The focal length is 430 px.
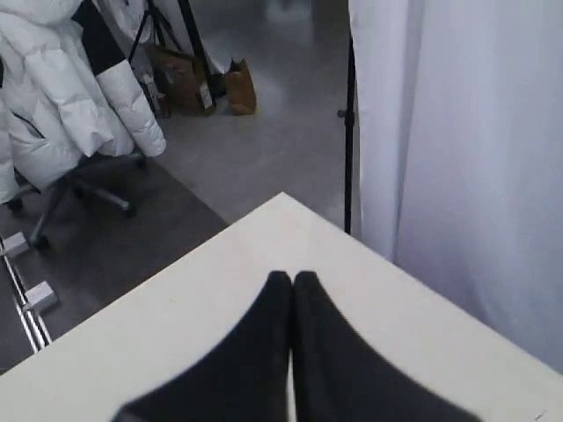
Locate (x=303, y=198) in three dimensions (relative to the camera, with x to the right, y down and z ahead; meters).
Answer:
(0.107, 0.015, 1.983)

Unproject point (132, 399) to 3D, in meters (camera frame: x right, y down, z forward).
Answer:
(-0.208, 0.287, 0.613)

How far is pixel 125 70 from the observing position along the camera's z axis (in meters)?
1.663

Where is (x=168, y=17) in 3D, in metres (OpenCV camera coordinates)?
(-0.600, -0.952, 2.338)

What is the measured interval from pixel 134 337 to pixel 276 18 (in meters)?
3.517

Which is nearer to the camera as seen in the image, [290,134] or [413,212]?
[413,212]

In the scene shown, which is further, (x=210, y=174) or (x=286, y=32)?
(x=286, y=32)

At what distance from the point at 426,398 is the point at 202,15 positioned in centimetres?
416.0

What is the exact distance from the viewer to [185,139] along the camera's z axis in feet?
8.089

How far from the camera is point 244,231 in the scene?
84.8cm

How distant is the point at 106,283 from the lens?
1.763 m

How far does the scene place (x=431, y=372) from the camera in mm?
608

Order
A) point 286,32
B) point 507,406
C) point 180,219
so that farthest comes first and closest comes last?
point 286,32 → point 180,219 → point 507,406

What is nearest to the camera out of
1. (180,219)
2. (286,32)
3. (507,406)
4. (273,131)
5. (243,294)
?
(507,406)

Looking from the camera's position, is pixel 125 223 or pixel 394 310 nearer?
pixel 394 310

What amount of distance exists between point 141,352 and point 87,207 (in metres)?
1.645

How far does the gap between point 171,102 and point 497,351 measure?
2381 millimetres

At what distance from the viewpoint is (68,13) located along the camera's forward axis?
1.397 meters

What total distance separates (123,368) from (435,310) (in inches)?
18.99

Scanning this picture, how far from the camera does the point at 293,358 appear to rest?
9.9cm

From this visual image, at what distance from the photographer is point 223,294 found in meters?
0.738

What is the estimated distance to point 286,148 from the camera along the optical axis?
7.516 feet

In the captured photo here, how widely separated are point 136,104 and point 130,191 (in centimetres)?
60.4
